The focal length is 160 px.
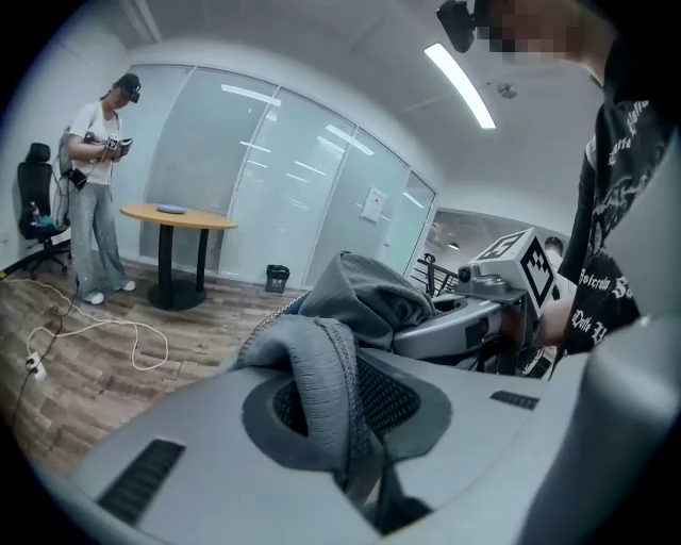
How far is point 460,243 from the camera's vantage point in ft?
15.374

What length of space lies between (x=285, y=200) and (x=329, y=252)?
88.8 centimetres

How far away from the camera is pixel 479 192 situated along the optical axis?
2.145m

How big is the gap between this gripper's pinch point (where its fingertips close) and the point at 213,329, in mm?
1343

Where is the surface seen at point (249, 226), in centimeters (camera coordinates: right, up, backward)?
(-101.5, 52.0, -164.7)

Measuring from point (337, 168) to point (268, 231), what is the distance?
1.158 metres

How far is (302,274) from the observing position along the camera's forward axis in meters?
2.153

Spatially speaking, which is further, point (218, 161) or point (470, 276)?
point (218, 161)

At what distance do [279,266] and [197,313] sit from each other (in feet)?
3.482

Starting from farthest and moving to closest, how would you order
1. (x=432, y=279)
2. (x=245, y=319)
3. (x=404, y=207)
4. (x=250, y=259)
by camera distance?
(x=404, y=207) → (x=432, y=279) → (x=250, y=259) → (x=245, y=319)

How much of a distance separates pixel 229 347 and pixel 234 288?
33.82 inches

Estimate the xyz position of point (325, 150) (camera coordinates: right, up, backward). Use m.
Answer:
(-0.171, 1.469, -1.667)

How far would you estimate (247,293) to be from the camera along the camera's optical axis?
1625mm

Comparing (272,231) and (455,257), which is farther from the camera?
(455,257)

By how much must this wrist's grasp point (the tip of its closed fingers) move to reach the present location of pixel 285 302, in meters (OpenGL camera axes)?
(-0.613, -0.295, -1.637)

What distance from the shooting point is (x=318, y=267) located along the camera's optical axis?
2.224 metres

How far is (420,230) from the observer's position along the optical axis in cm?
291.6

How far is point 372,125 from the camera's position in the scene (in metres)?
1.741

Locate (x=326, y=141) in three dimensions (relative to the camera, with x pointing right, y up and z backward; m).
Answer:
(-0.159, 1.589, -1.626)

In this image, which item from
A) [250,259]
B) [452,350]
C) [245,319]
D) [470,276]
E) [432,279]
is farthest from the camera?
[432,279]

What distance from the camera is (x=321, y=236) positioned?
6.822 ft

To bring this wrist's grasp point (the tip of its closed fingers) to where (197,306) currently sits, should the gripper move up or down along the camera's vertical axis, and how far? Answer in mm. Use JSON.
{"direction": "down", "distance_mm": 240}

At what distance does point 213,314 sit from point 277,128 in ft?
6.538

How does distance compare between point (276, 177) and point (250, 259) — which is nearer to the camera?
point (276, 177)

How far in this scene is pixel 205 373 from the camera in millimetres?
667

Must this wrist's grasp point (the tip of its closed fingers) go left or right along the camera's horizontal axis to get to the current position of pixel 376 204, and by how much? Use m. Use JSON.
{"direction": "right", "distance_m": 0.539}

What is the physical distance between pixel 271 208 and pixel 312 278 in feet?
3.498
